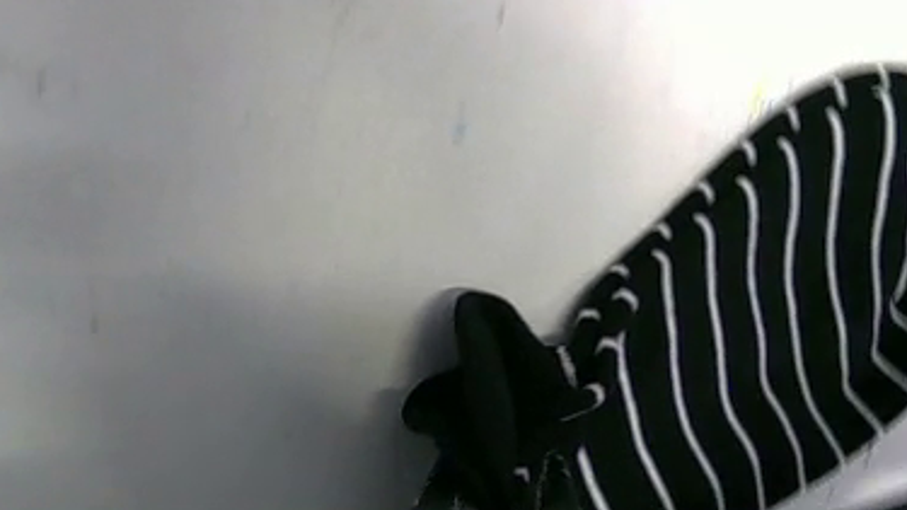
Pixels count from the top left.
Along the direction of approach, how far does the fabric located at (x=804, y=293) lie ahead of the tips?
5.3 centimetres.
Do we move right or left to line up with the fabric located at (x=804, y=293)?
Right.
